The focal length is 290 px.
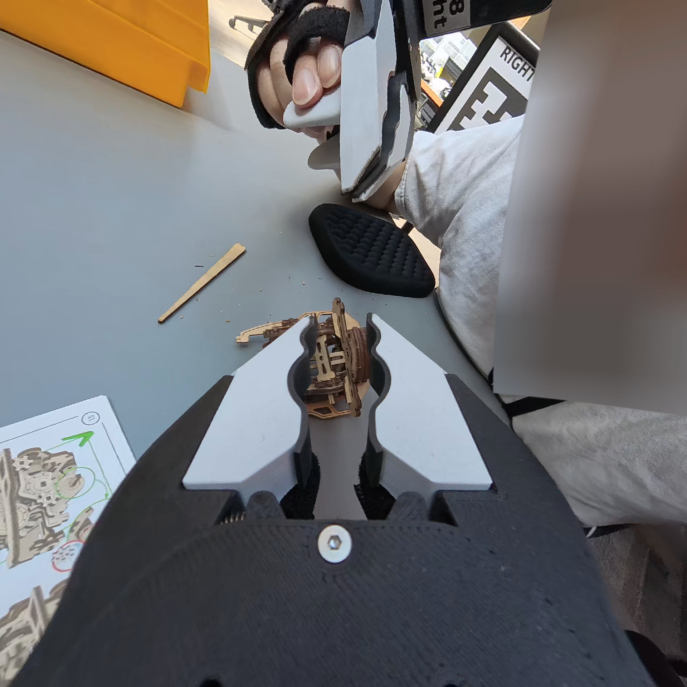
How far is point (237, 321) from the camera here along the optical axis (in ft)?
0.69

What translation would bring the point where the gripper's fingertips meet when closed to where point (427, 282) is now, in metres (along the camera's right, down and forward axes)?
(0.110, -0.065, 0.222)

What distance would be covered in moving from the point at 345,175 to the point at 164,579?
0.15 meters

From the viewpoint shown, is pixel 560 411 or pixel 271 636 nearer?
pixel 271 636

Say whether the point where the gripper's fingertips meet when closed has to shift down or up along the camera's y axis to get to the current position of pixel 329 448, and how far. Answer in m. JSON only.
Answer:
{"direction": "down", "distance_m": 0.085}

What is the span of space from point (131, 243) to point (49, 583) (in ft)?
0.60

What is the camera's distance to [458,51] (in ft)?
11.21

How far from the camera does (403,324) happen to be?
329mm

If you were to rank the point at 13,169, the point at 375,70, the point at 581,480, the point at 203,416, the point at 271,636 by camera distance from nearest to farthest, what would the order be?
the point at 271,636 < the point at 203,416 < the point at 375,70 < the point at 13,169 < the point at 581,480

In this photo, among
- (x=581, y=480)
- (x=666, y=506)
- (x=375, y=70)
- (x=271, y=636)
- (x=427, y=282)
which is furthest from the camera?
(x=427, y=282)

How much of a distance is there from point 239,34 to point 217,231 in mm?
3736

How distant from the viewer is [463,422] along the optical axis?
0.08 m

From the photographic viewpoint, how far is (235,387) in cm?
8.9

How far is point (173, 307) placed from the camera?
18.4 cm

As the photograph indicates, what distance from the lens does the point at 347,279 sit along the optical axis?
30.6 centimetres

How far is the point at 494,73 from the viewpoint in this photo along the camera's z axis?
67.5 centimetres

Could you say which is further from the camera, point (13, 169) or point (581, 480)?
point (581, 480)

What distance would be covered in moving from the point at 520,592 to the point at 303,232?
12.71 inches

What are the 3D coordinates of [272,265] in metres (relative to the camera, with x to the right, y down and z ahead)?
(-0.064, -0.071, 0.260)

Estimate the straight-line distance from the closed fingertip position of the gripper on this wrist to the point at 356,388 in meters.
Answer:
0.04

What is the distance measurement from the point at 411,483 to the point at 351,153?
0.14 metres

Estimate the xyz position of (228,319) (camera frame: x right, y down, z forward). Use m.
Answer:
(-0.082, -0.017, 0.205)

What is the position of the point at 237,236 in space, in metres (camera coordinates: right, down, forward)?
(-0.094, -0.095, 0.256)

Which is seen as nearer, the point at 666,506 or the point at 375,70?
the point at 375,70

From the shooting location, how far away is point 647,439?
0.23 m

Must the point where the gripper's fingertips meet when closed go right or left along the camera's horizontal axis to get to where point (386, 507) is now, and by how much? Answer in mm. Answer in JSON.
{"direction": "right", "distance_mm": 29}

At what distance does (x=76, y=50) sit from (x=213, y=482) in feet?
1.30
